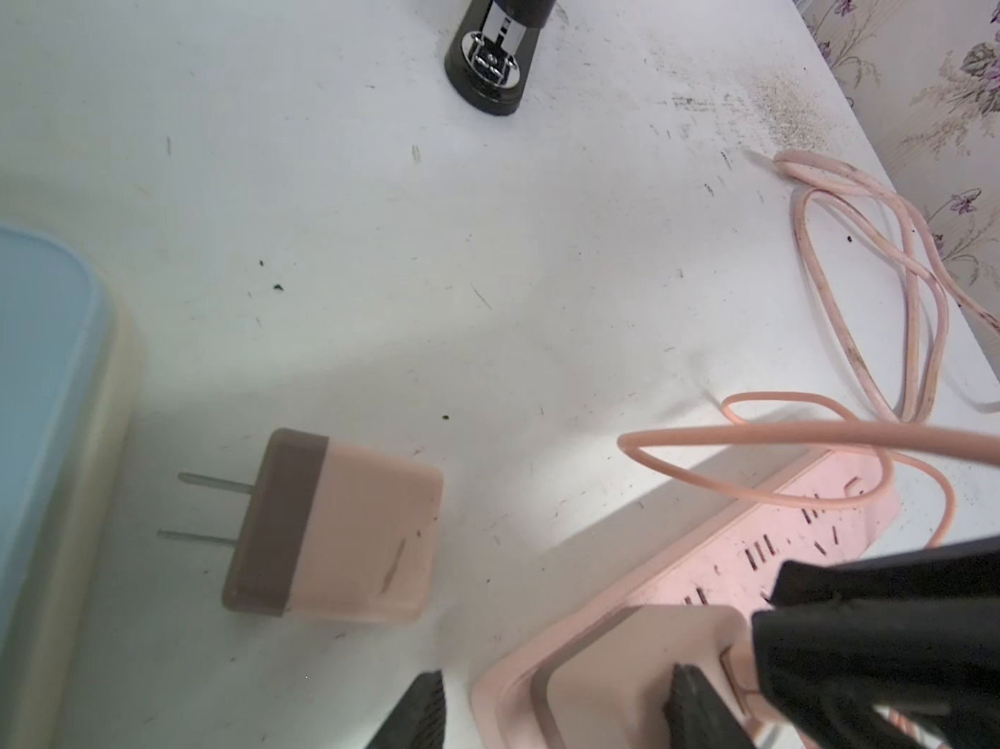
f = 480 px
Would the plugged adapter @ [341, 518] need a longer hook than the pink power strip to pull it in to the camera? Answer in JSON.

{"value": "no"}

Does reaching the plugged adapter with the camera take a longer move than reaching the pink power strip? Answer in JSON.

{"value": "no"}

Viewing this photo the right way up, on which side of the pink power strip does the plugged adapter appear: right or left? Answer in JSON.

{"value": "left"}

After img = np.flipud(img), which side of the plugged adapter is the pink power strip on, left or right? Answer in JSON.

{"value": "right"}

